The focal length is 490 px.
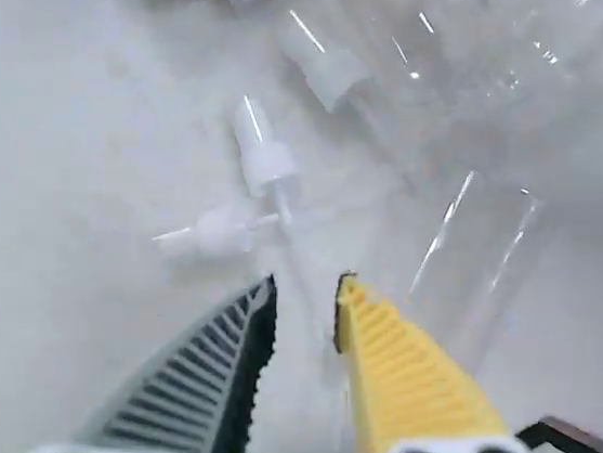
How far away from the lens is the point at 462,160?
0.664 feet

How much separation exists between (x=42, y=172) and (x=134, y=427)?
22.7 centimetres

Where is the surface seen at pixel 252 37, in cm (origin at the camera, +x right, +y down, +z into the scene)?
(-2.3, -8.9, 23.0)

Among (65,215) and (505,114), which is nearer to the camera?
(505,114)

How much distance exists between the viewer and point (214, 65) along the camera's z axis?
0.237 metres

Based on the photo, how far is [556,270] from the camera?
192 mm

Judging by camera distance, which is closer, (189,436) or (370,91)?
(189,436)

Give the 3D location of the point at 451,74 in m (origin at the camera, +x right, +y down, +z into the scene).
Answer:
(0.063, -0.064, 0.203)

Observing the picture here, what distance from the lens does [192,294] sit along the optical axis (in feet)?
0.798

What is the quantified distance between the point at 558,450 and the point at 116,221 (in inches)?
8.86

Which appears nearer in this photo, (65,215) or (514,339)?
(514,339)

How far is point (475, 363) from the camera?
0.201 meters

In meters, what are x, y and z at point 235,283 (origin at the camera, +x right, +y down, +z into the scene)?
(-0.032, 0.027, 0.236)

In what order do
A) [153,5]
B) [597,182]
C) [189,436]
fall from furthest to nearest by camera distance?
[153,5], [597,182], [189,436]

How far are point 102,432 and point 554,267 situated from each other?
6.84 inches

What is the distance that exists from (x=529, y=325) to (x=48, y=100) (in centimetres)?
26.4

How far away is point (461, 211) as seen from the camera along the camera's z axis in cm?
20.3

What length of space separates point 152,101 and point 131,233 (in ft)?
0.223

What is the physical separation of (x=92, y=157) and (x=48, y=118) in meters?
0.036

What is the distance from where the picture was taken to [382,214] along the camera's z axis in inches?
8.39

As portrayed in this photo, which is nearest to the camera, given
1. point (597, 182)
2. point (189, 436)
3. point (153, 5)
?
point (189, 436)

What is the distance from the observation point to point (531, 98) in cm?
19.5

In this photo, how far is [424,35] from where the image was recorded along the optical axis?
0.677 feet
